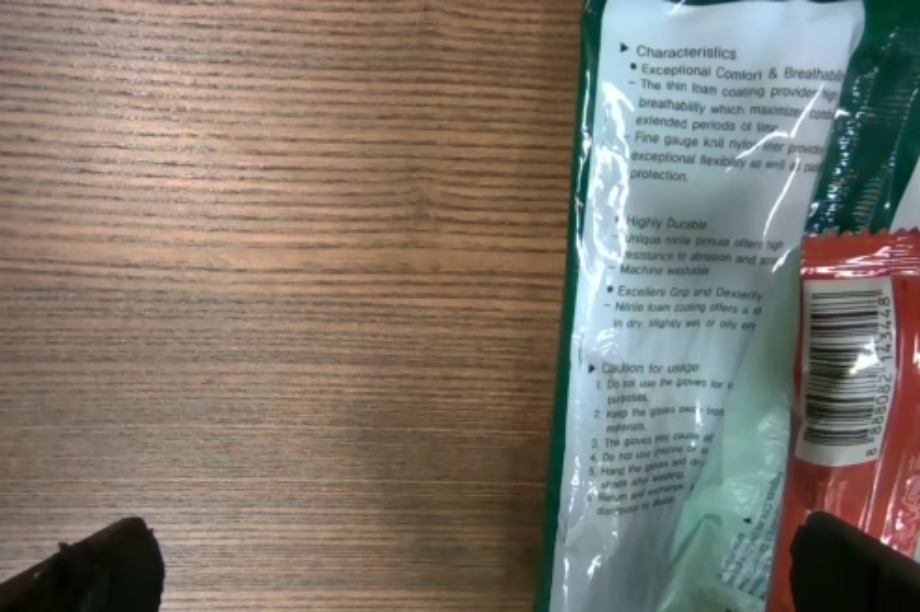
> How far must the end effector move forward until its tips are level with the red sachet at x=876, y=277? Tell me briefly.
Close to 0.021 meters.
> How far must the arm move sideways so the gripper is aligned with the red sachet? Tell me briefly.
For the red sachet: 0.065 meters right.
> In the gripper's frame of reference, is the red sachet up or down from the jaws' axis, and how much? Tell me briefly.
You need 0.038 meters up.
